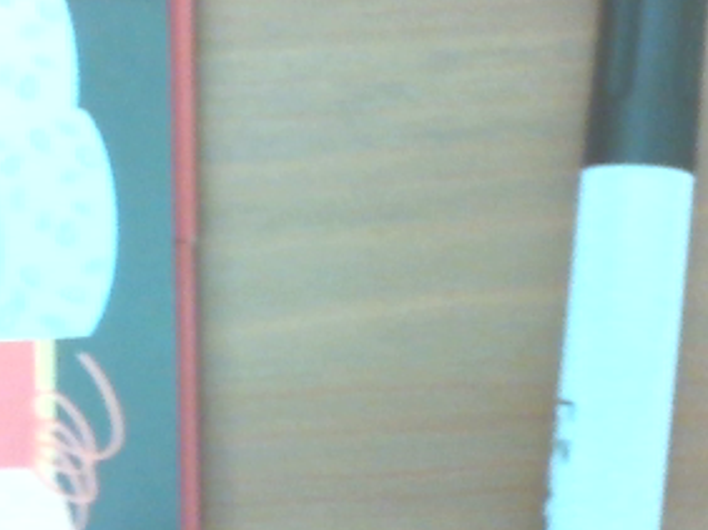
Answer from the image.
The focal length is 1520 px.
(1) Give me the depth of pixel (315, 327). Measure in meters. Answer in a sentence.
Solution: Pixel (315, 327) sits about 0.222 m away.
(2) What depth would a depth sensor at the camera report for pixel (367, 435), in meters? Tell me briefly.
Solution: Estimated at 0.222 m.
(3) Along the viewing direction, how far away is pixel (651, 413), in meters? Tell me briefly.
Solution: Depth: 0.214 m.
(4) the depth at pixel (332, 217), in meters? Tell me briefly.
Solution: Estimated at 0.224 m.
(5) What's the distance to pixel (292, 300) from the camera position, in meters? Tell me briefly.
Solution: Estimated at 0.222 m.
(6) Estimate the distance from the camera to pixel (407, 410). Measure in meters. Tell me briefly.
Solution: About 0.222 m.
(7) How far away does pixel (239, 244) sit from the point where this was shot, in meters? Answer in a sentence.
Solution: The depth is 0.222 m.
